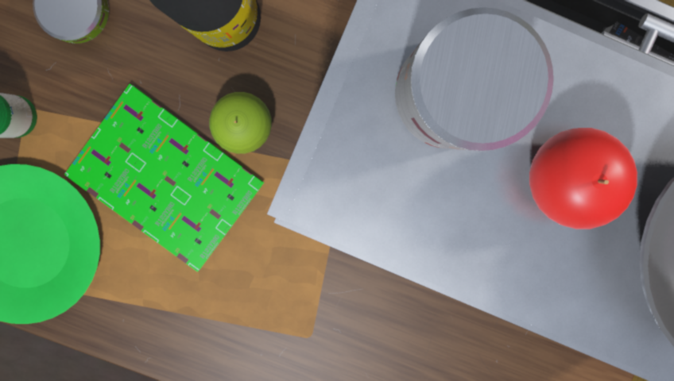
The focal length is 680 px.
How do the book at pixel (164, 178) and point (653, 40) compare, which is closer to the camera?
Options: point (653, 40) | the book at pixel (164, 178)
point (653, 40)
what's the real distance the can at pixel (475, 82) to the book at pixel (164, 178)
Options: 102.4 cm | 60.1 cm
60.1 cm
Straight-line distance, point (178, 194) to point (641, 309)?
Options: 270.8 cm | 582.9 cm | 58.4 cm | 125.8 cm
58.4 cm
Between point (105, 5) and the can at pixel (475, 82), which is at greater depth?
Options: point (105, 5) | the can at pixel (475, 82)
point (105, 5)
